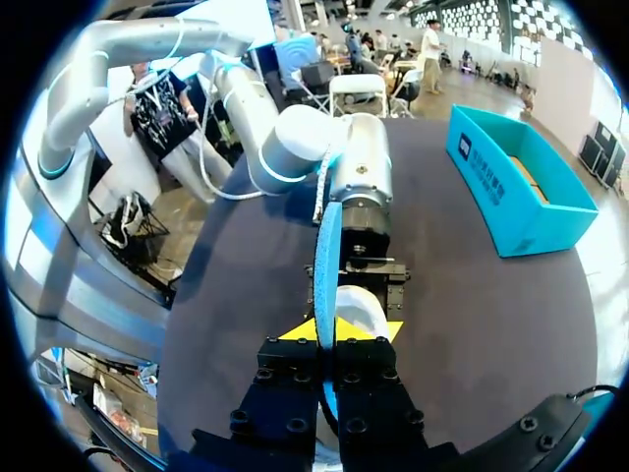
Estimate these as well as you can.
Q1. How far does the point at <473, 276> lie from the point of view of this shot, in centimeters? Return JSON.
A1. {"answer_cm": 27.7}

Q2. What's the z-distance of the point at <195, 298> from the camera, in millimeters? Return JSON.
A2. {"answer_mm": 334}

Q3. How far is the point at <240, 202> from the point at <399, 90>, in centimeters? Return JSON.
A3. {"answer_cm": 208.2}

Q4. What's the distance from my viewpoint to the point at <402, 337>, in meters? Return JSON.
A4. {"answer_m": 0.252}

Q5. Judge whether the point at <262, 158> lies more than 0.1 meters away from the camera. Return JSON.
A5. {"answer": true}

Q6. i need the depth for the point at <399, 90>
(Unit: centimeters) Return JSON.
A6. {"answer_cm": 162.1}

